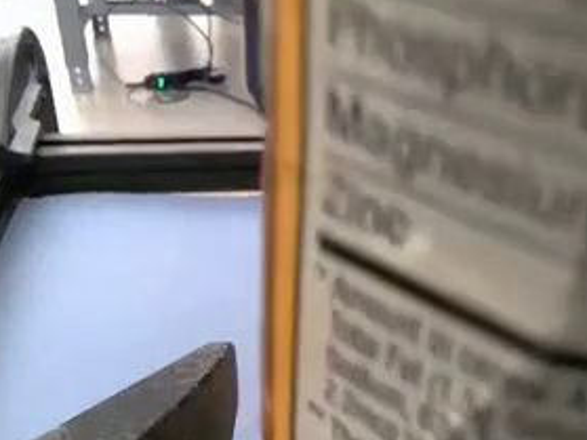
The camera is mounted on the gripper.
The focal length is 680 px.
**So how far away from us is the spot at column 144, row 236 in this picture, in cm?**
28.4

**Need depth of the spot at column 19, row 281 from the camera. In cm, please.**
25.7

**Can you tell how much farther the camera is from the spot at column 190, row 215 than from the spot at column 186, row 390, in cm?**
21.3

